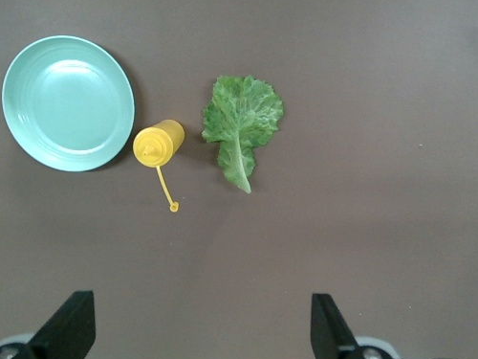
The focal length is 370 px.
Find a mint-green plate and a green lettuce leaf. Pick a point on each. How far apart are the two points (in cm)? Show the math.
Mint-green plate: pixel (68, 94), depth ≈ 56.1 cm
Green lettuce leaf: pixel (242, 115), depth ≈ 55.0 cm
Offset in the image plane ≈ 26.7 cm
Depth offset = 56.1 - 55.0 = 1.1 cm
Total distance = √(offset in the image plane² + depth offset²) = √(26.7² + 1.1²) = 26.7 cm
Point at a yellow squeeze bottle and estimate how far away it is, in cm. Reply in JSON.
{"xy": [157, 142], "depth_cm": 42.6}
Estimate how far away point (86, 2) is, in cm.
53.7
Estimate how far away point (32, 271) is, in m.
0.634
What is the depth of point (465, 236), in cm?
59.9
